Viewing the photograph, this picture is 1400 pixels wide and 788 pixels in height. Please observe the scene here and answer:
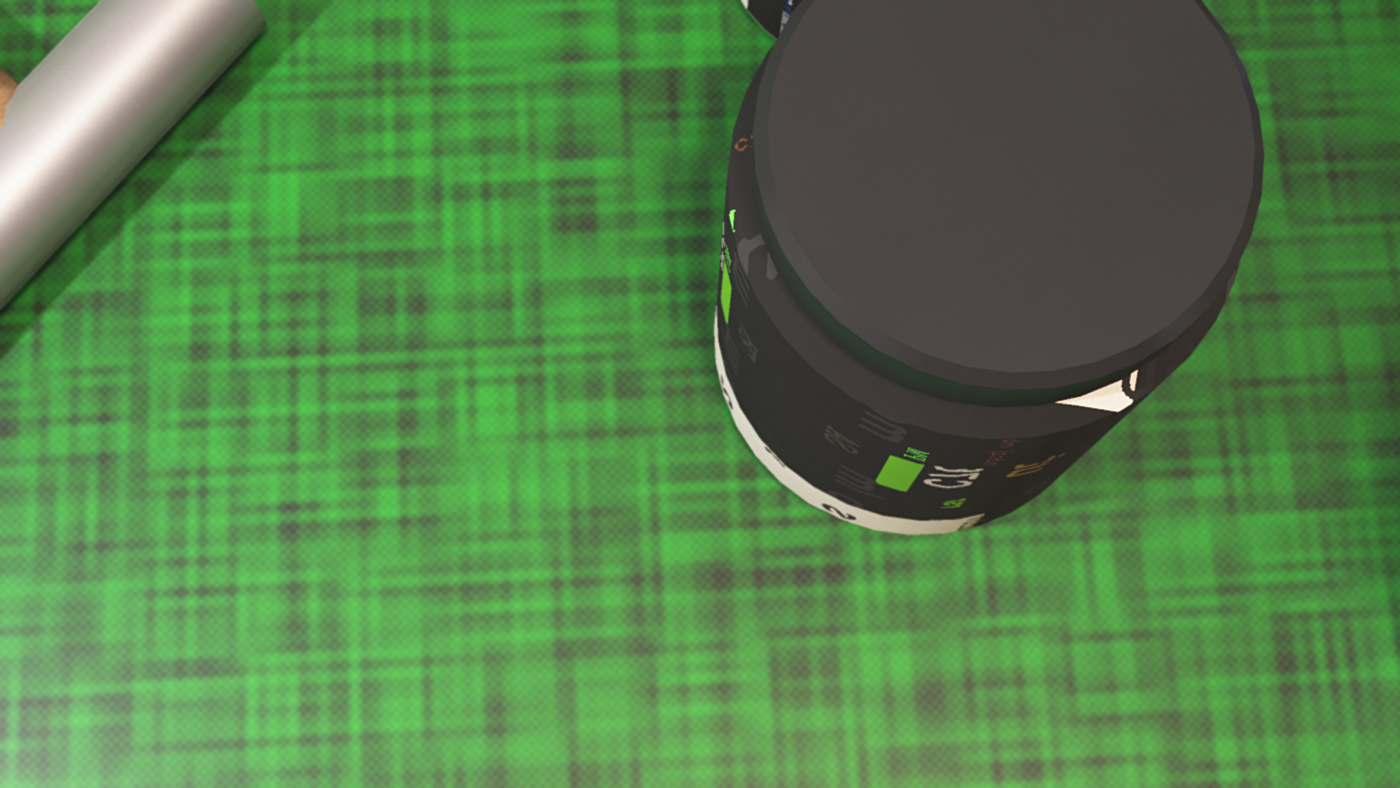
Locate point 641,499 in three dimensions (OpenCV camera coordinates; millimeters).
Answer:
(-12, 21, 365)

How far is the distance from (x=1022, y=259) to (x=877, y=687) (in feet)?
0.416

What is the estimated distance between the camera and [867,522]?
35.3 centimetres

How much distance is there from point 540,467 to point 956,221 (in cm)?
13.4

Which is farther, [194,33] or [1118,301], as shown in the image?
[194,33]

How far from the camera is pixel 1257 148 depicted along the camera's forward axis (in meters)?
0.262

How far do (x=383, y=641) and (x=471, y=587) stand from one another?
2.0 cm

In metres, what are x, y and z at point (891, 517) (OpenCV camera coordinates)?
(0.036, 0.023, 0.342)

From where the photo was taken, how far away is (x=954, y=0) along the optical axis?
266 mm

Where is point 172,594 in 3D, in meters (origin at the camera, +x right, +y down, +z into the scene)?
(-0.105, 0.040, 0.359)

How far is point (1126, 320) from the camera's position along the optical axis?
0.255m

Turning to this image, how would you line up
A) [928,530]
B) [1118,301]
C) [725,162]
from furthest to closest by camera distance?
[725,162] > [928,530] > [1118,301]

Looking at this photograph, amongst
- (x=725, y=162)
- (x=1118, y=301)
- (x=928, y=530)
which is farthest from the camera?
(x=725, y=162)

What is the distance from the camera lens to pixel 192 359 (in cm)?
37.0

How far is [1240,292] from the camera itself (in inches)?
14.84

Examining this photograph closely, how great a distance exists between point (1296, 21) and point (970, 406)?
0.570ft

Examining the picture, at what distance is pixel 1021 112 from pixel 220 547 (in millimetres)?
188

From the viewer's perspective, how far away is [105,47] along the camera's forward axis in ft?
1.173

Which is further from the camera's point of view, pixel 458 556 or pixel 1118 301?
pixel 458 556

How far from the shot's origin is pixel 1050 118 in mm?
262

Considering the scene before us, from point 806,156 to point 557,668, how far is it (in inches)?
5.44

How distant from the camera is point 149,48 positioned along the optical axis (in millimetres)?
359
